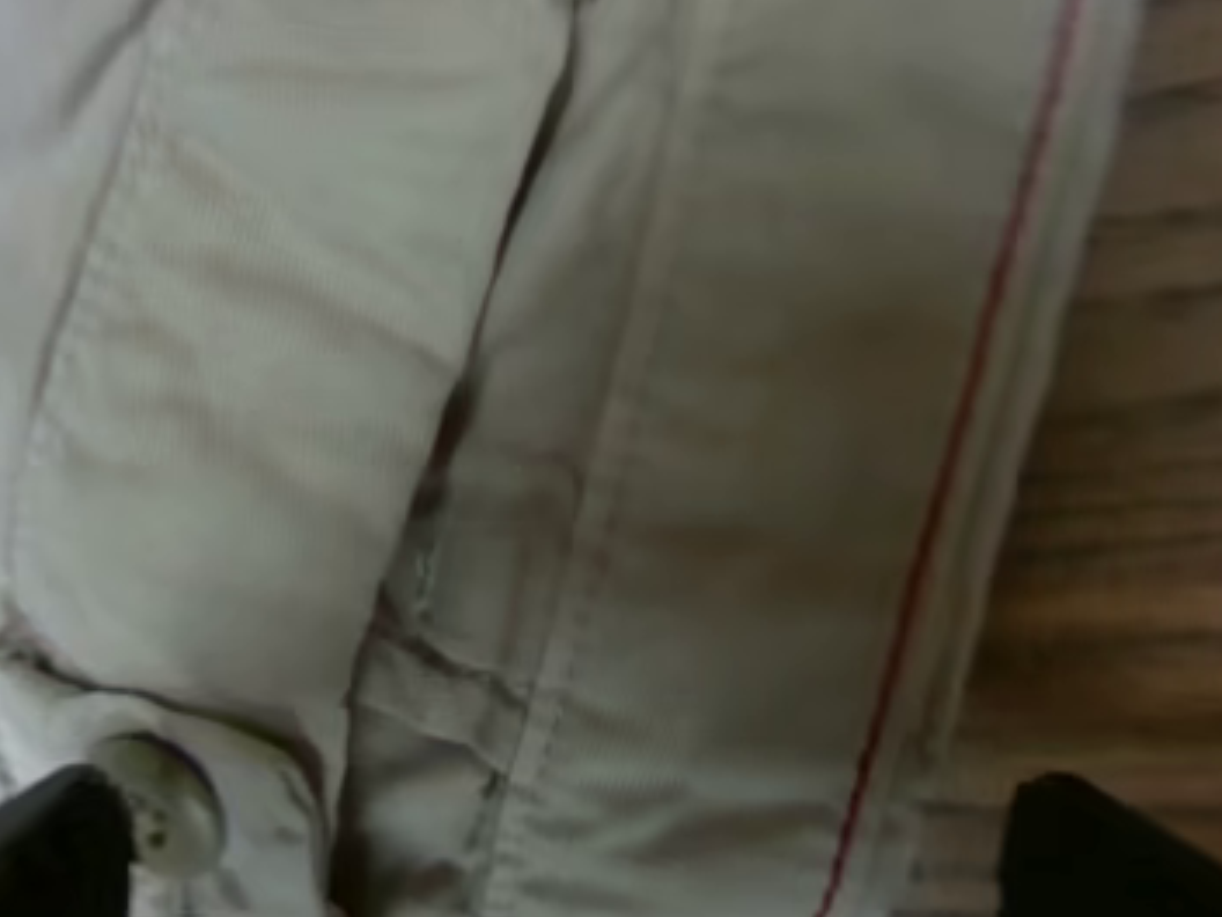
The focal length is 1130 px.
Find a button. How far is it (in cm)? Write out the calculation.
Position in the image: (161, 783)
Opposite edges: (135, 737), (196, 874)
Size in the image = √((196 - 135)² + (874 - 737)²) = 150 px
Actual size ≈ 1.8 cm
Depth = focal length · actual size / size in the image = 1130 · 1.8 / 150 = 13.6 cm
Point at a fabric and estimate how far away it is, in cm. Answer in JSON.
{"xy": [269, 269], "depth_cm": 12.3}
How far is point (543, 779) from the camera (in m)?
0.122
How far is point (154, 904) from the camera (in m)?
0.134
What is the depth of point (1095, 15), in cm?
10.2
